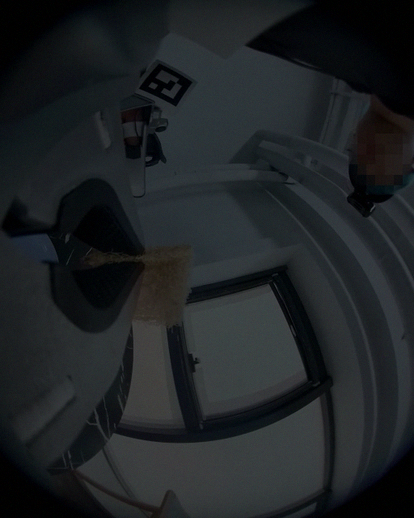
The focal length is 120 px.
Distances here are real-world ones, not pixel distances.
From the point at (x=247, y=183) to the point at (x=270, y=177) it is 23.0 cm.
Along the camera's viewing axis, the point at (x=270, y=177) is 86.9 cm out.
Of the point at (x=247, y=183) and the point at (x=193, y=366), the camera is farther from the point at (x=247, y=183).
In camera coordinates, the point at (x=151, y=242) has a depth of 74.1 cm.
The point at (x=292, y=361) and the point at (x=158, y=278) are 100.3 cm apart.
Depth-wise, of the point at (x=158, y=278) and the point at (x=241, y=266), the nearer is the point at (x=158, y=278).
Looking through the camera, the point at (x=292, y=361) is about 56.2 cm away.
